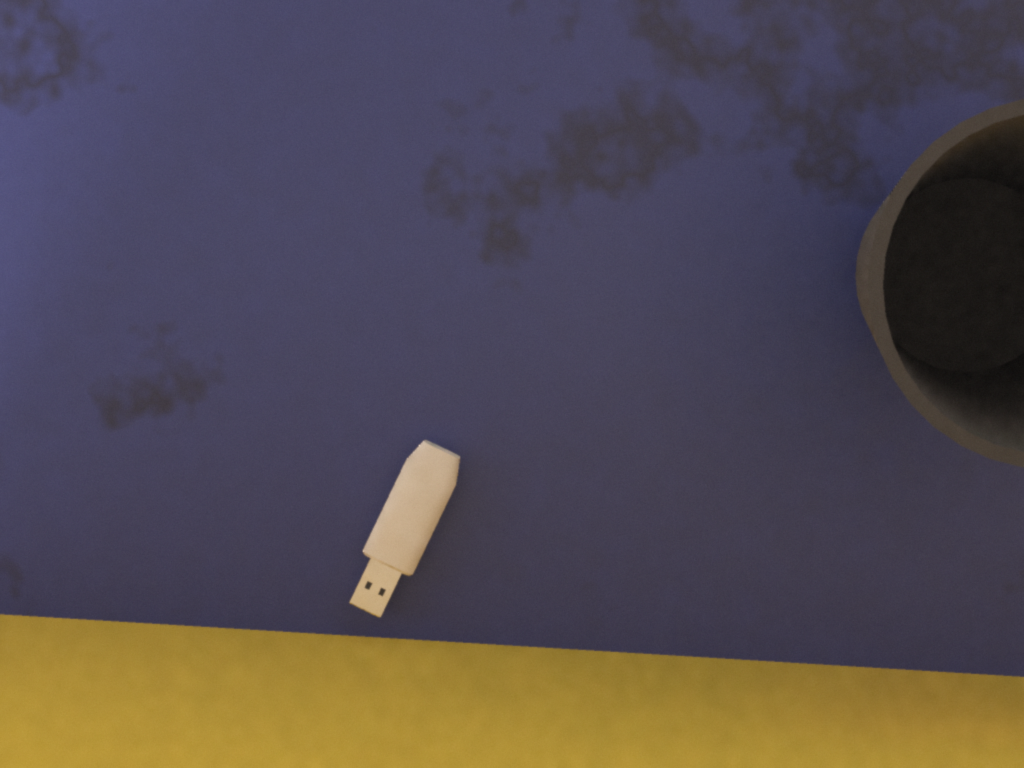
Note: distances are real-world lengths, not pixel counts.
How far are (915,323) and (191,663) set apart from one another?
0.19 m

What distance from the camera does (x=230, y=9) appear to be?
0.67 metres

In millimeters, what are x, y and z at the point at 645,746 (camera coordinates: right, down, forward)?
(26, 71, 555)

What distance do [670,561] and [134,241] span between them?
14.8cm

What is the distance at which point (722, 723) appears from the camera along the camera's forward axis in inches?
23.11

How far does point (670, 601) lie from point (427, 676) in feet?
0.26

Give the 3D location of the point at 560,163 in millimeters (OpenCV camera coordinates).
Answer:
(11, -52, 673)

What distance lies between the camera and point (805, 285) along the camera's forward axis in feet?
2.21

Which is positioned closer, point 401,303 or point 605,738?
point 605,738

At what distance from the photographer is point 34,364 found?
67.6cm

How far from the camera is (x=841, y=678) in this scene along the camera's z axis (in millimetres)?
659

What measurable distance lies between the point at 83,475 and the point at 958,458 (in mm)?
208

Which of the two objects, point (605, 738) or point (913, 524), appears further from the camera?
point (913, 524)

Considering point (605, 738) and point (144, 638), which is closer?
point (605, 738)

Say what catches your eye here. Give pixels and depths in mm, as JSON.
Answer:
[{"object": "plug", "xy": [406, 523], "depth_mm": 665}]

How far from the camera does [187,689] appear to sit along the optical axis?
0.59 m

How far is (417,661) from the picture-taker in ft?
2.12

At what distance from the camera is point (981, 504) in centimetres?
67.7
